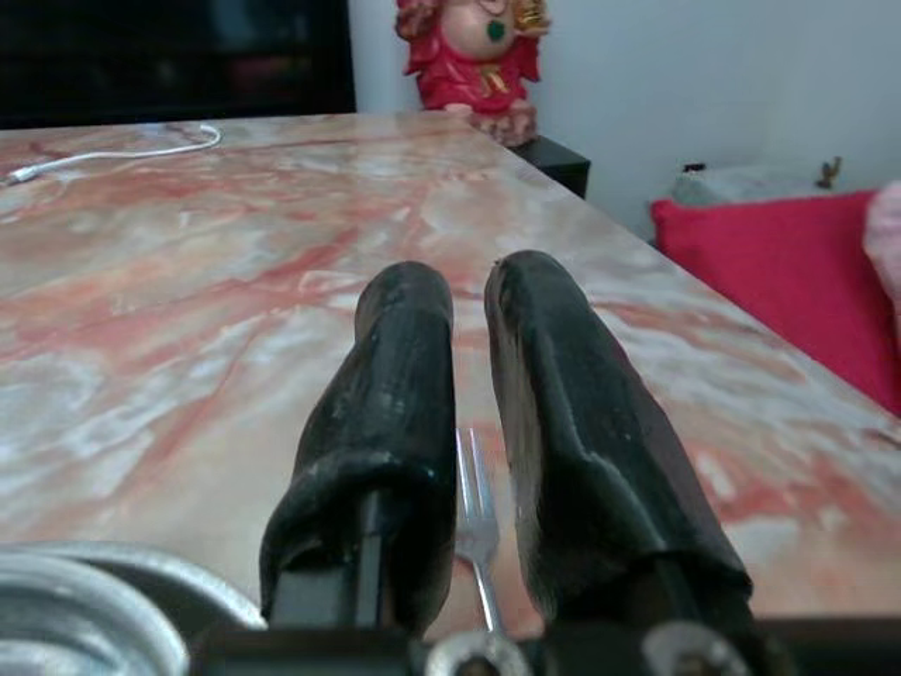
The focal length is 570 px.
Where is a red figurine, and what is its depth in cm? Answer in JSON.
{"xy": [472, 58], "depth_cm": 117.9}
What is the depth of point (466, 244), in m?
0.441
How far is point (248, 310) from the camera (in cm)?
34.9
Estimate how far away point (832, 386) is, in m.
0.310
